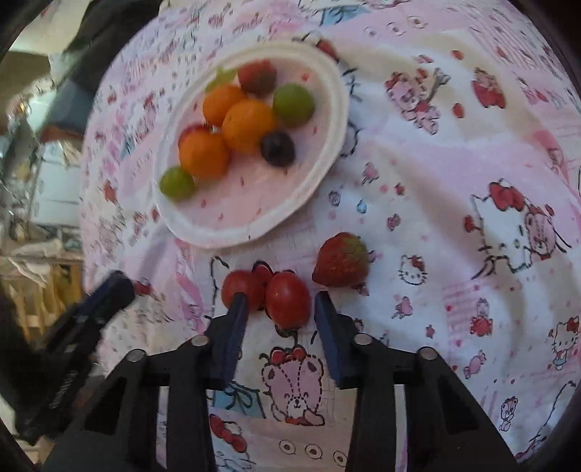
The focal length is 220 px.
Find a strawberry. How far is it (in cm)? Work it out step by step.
Location: (341, 259)
Edge pixels: (336, 287), (351, 233)
Size in pixels = √((351 − 336)² + (287 − 233)²) = 56 px
Physical size ≈ 3.1 cm
Distance = focal length × physical size / size in pixels = 220 × 3.1 / 56 = 12.2 cm
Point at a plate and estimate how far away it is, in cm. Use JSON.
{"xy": [246, 203], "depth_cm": 17.1}
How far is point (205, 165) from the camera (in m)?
0.163
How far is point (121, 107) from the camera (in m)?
0.279
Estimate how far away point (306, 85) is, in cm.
14.7
